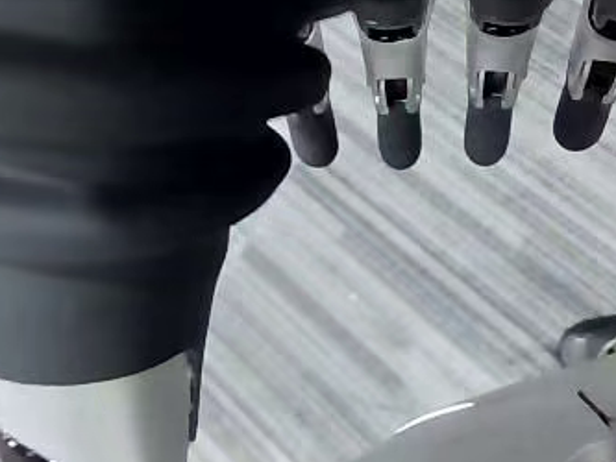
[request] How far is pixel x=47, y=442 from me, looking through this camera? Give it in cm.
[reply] 13.1cm.
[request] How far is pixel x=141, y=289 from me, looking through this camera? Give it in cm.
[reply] 10.5cm.
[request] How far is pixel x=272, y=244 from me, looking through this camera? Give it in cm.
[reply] 70.9cm.
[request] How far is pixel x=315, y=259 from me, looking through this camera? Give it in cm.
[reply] 68.0cm.
